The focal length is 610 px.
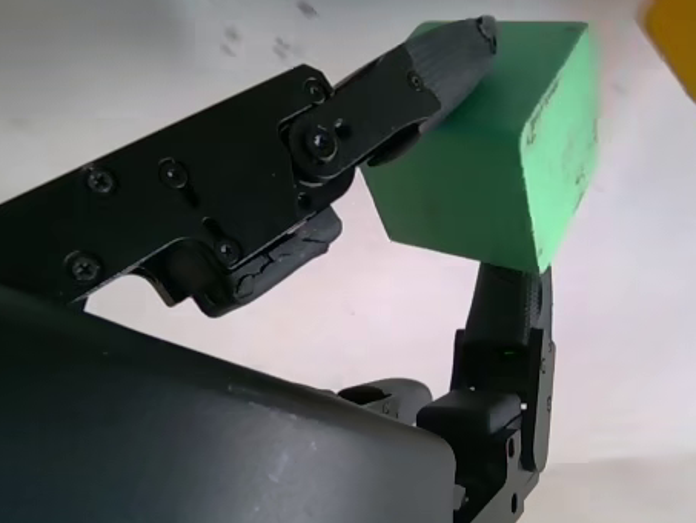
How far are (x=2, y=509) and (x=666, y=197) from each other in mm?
340

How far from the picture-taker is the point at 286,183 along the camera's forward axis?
91 mm

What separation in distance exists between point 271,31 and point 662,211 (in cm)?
23.3

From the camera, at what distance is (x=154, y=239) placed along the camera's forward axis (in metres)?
0.08

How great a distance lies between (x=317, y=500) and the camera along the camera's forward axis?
0.230 feet

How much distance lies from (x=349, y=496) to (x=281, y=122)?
0.05 metres

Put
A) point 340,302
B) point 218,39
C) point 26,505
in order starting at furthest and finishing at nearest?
point 340,302
point 218,39
point 26,505

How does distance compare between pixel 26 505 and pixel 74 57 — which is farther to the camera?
pixel 74 57

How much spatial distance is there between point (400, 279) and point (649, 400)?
323 millimetres

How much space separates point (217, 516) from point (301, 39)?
21.0cm

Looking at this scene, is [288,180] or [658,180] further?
[658,180]

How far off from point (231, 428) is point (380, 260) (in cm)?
28.6

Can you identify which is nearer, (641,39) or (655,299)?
(641,39)

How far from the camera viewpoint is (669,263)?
364 millimetres

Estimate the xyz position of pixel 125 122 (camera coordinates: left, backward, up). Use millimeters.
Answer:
(93, -267, 58)

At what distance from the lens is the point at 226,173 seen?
8.6 centimetres

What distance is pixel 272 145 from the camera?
0.297 feet

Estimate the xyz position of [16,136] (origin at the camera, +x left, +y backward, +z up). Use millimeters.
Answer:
(139, -270, 52)

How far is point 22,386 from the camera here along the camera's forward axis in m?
0.05

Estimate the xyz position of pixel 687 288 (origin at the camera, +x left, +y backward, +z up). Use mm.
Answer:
(-228, -385, -18)

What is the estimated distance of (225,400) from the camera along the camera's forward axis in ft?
0.21

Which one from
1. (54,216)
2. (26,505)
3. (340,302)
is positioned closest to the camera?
(26,505)

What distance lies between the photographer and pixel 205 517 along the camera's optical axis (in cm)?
6.1
